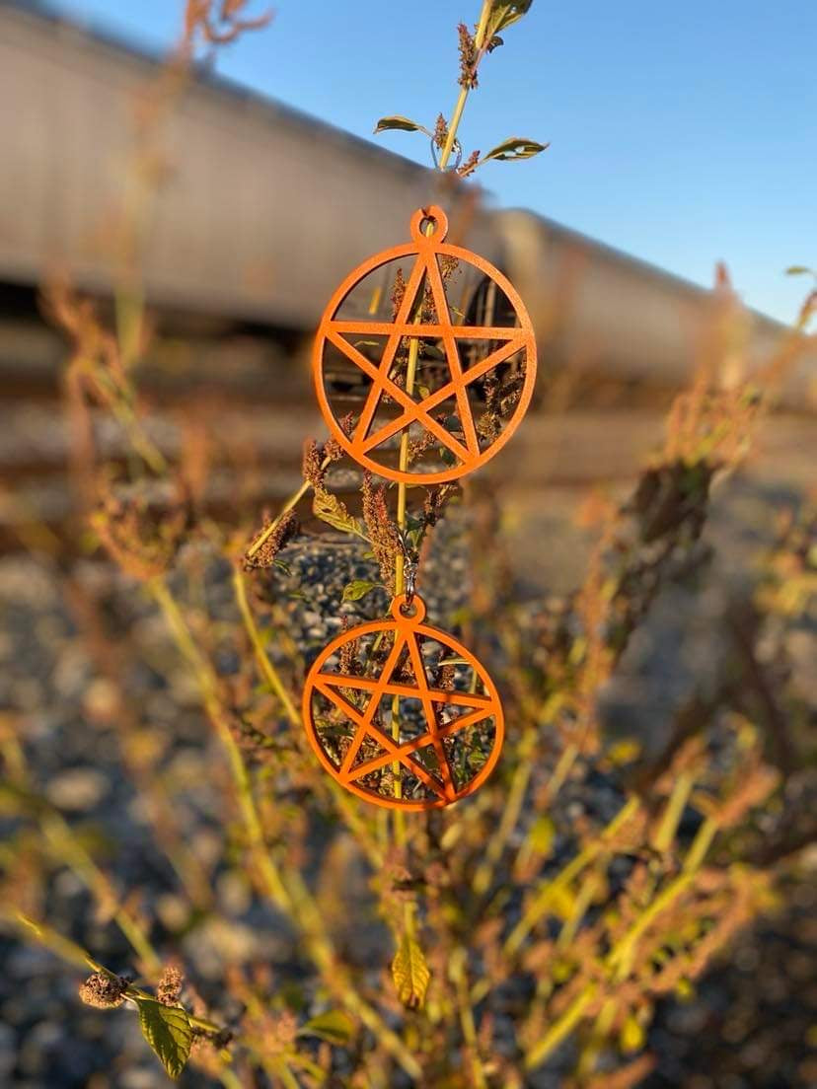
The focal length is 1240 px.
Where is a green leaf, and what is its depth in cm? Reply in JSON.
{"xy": [166, 1033], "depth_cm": 29.0}
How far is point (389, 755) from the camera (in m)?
0.306
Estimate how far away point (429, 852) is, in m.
0.402
